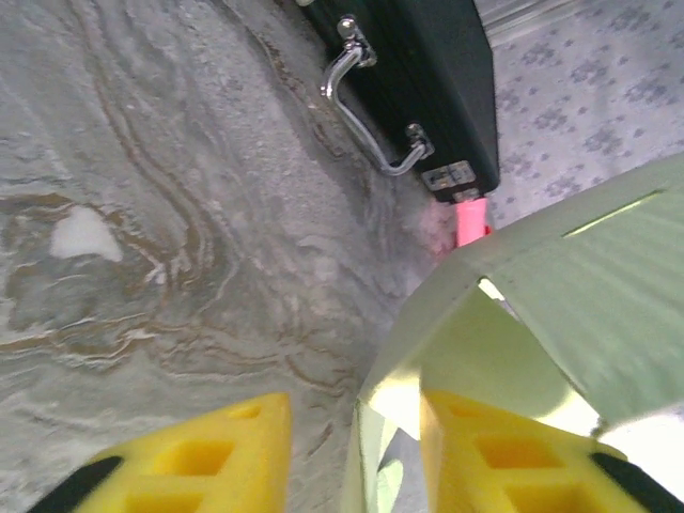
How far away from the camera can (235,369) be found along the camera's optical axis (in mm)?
178

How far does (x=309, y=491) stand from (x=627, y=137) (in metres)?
0.671

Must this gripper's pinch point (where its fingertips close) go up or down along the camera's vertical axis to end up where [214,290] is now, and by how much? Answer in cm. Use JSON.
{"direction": "up", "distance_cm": 2.1}

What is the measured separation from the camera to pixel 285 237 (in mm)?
220

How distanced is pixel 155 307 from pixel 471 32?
0.373 meters

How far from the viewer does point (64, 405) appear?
0.122m

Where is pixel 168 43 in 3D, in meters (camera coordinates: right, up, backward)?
(-0.075, 0.090, -0.175)

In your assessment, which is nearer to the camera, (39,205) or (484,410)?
(484,410)

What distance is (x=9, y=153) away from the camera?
121mm

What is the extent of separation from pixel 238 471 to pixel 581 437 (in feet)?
0.178

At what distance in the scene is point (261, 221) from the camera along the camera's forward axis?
8.11 inches

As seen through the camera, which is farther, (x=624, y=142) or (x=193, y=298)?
(x=624, y=142)

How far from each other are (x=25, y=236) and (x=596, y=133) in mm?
732

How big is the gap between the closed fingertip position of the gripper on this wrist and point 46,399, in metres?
0.091

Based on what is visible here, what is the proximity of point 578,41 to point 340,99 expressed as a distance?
57.9 centimetres

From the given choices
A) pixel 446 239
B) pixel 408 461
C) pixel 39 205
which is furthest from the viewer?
pixel 446 239

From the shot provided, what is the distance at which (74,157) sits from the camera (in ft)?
0.445

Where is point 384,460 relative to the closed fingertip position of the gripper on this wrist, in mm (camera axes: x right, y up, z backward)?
(22, -93, -171)

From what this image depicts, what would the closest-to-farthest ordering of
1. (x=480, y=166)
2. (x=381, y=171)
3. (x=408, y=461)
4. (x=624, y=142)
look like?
(x=408, y=461)
(x=381, y=171)
(x=480, y=166)
(x=624, y=142)

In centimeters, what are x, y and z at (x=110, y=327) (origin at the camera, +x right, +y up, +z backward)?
(-7.8, -2.3, -13.7)

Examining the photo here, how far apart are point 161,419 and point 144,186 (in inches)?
3.33

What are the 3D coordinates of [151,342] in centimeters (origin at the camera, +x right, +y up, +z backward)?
(-7.0, -3.0, -14.8)

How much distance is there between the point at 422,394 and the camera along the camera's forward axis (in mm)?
90

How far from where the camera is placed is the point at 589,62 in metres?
0.653

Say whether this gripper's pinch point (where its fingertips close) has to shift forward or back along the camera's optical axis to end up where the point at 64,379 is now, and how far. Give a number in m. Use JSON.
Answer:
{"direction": "forward", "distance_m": 0.030}

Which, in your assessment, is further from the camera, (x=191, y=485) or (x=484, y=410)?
(x=484, y=410)

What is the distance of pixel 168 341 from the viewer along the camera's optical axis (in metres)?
0.154
